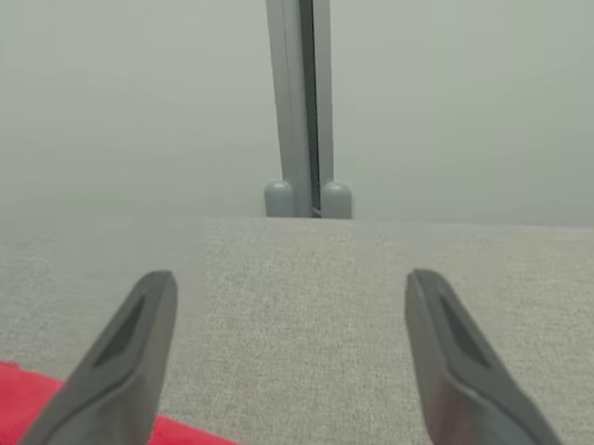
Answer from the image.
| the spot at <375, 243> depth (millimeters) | 381 |
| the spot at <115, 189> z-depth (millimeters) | 796 |
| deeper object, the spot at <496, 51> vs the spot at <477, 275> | spot at <496, 51> |
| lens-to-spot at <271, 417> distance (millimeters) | 243 |
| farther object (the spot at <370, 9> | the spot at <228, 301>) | spot at <370, 9> |
